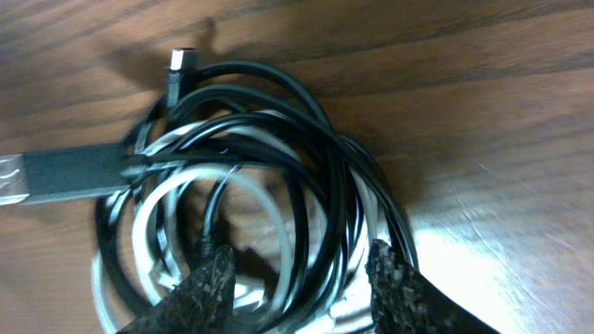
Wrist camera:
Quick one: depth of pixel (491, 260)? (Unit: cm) Approx. 10.1 cm
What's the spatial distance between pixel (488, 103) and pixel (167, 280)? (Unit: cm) Approx. 12.8 cm
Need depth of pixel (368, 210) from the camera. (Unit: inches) Approx. 3.9 in
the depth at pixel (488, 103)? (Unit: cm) Approx. 8.9 cm
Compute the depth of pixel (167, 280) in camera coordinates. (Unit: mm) Approx. 117 mm
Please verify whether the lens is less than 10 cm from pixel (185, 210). No
